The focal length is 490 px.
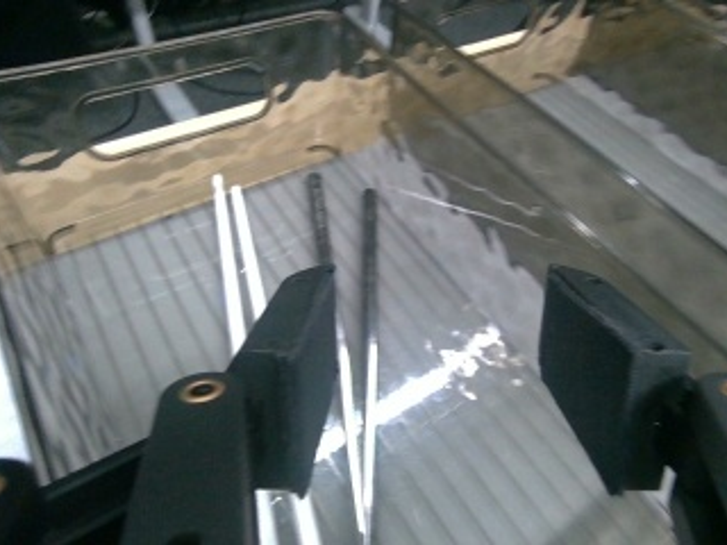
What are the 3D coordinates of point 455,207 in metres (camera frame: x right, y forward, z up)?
(0.039, 0.208, 0.028)

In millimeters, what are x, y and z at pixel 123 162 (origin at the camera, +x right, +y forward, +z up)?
(-106, 226, 49)

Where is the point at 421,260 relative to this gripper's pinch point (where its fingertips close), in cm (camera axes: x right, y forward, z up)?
(1.1, 12.3, 1.3)

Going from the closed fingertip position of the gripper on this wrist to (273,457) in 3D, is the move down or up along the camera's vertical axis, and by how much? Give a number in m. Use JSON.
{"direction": "down", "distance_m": 0.020}

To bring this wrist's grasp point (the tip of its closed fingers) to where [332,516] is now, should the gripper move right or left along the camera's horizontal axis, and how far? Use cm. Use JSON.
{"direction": "left", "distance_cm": 2.7}

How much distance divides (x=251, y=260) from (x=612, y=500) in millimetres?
176

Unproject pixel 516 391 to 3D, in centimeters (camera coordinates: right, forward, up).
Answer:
(6.2, 19.6, -4.8)

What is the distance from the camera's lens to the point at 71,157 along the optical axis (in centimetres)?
21.3

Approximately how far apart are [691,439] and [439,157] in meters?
0.158

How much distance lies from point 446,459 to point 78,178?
0.193 meters

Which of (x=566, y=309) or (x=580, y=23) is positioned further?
(x=580, y=23)

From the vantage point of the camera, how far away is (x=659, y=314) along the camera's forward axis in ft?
0.442

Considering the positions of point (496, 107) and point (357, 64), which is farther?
point (357, 64)

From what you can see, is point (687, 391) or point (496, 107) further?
point (496, 107)

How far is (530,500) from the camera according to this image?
17.2 centimetres

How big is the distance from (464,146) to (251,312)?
11.1 centimetres

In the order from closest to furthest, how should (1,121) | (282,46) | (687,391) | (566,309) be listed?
1. (687,391)
2. (566,309)
3. (1,121)
4. (282,46)

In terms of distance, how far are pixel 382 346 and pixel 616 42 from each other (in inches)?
10.61

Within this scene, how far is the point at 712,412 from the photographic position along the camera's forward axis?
60 millimetres

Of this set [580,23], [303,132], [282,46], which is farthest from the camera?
[580,23]

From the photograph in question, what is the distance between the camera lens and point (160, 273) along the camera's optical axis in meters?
0.222

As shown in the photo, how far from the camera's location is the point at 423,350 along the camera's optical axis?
0.205 m

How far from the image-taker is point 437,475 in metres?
0.176

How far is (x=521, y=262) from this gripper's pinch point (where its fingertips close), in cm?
8.5

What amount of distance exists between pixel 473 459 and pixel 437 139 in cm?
12.6

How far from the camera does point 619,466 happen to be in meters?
0.073

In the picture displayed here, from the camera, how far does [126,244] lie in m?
0.231
